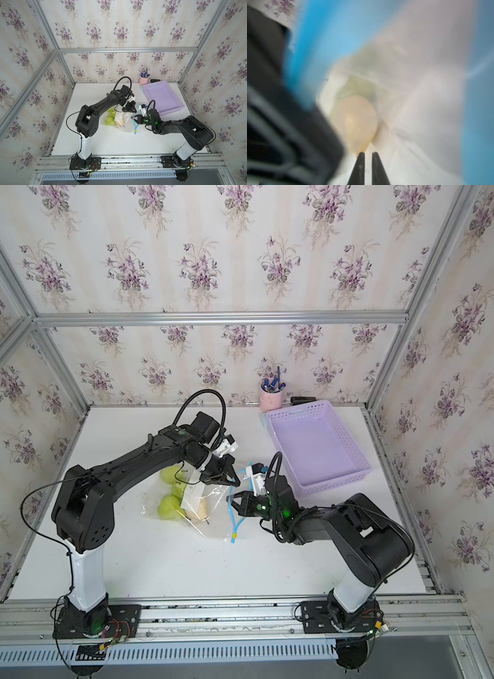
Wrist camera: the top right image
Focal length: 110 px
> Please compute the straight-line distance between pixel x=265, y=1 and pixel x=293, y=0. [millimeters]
110 millimeters
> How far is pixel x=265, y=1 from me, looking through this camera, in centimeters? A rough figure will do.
47 centimeters
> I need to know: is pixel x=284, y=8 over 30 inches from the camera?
nope
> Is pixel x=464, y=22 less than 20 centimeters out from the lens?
yep
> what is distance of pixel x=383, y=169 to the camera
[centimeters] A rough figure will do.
7 centimeters
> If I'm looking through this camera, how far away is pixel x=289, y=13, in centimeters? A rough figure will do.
52 centimeters
